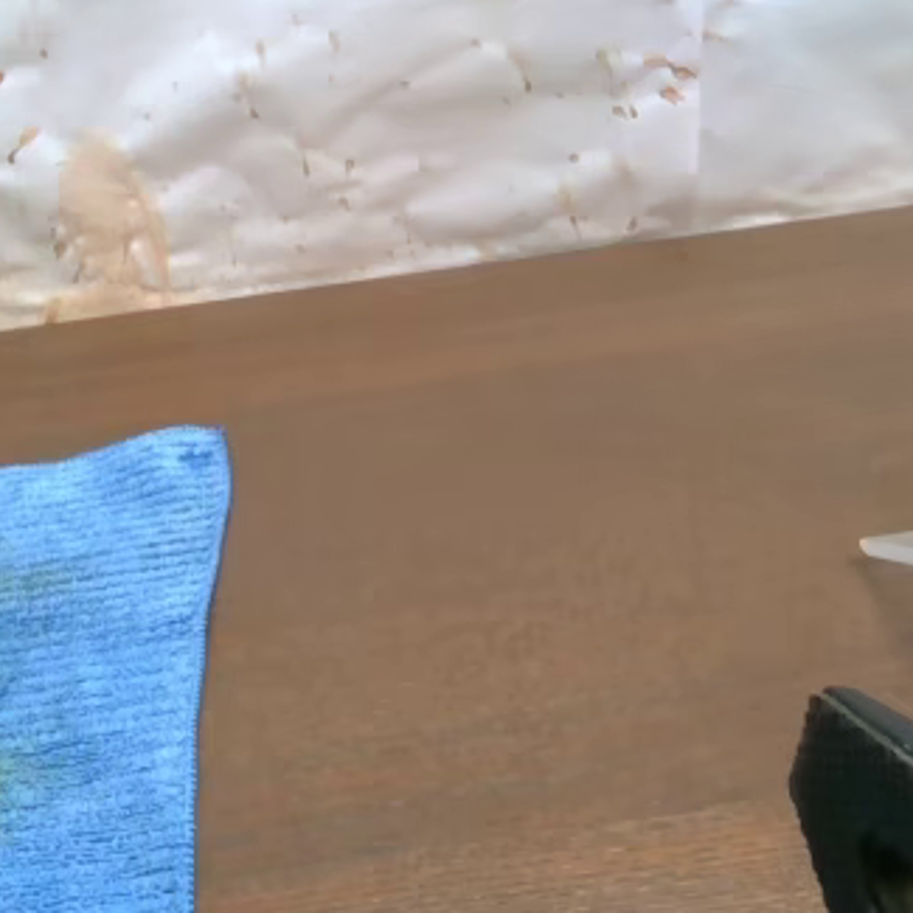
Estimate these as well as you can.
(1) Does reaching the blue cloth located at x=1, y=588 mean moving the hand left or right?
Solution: left
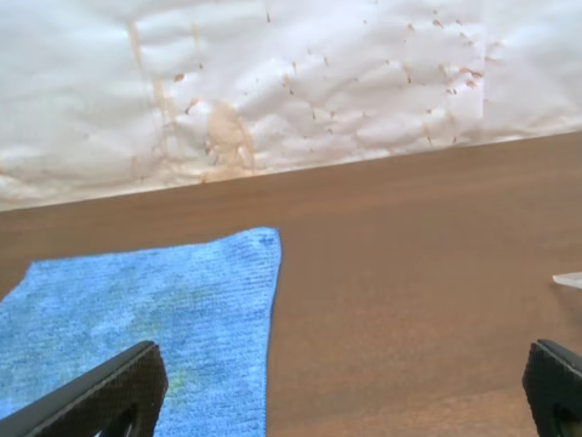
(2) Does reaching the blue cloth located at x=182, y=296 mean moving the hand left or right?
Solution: left
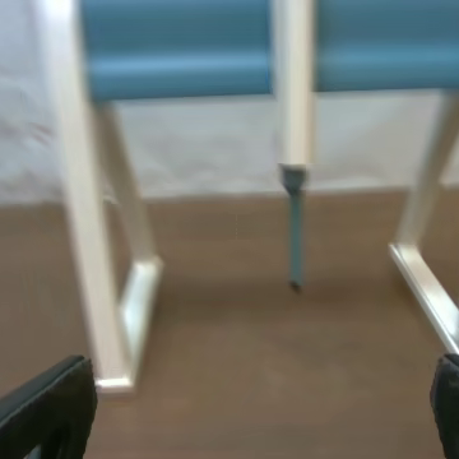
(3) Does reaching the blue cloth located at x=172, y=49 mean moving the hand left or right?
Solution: left
